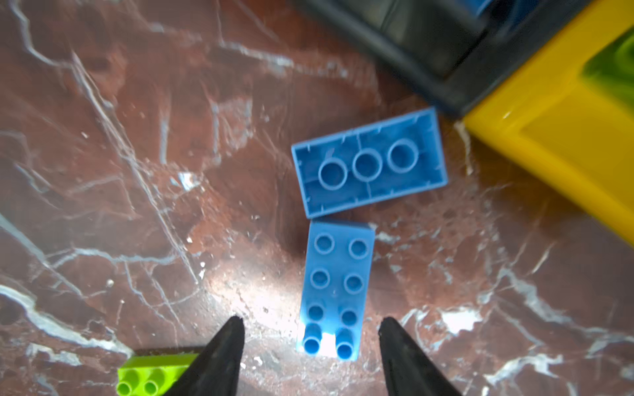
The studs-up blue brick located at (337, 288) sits 2.2 centimetres from the gripper's fingertips.
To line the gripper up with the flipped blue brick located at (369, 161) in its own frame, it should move 2.7 centimetres to the right and 5.6 centimetres up.
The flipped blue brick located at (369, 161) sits 7.2 centimetres from the gripper's fingertips.
